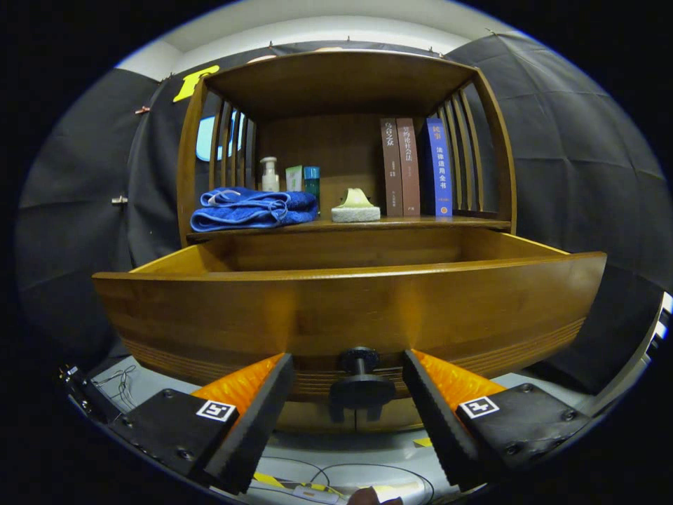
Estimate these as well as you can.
Along the viewing direction, how far away is the countertop at pixel (385, 224)? (in inches) Round it.
12 inches

Along the viewing direction, how far away is the knob at pixel (359, 381)? (in inches) Round it.
4 inches

Along the viewing direction, how far away is the drawer at pixel (350, 308)? (in inches) Round it.
5 inches

Along the viewing direction, how far away is the spot at pixel (496, 355)? (in inches) Round it.
5 inches

